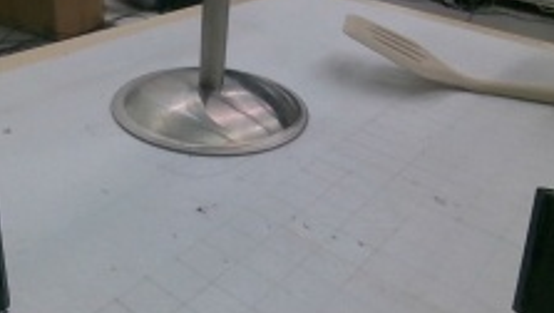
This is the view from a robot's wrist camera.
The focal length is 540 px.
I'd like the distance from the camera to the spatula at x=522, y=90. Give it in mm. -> 509 mm
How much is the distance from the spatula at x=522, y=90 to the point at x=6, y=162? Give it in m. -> 0.432 m
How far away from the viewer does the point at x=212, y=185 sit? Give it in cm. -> 32.6 cm
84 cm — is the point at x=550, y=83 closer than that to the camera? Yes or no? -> yes
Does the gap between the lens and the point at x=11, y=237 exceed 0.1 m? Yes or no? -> yes
